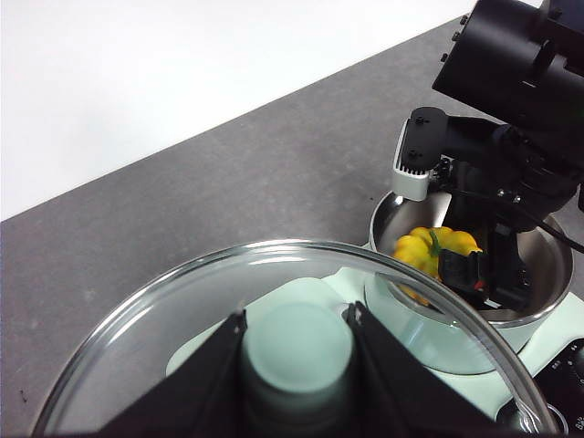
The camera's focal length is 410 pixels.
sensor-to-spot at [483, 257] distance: 28.6 centimetres
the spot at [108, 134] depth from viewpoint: 60.2 centimetres
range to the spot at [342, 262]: 19.5 centimetres
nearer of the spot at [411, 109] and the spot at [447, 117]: the spot at [447, 117]
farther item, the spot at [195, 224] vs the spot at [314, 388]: the spot at [195, 224]
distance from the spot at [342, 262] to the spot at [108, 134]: 52.3 centimetres
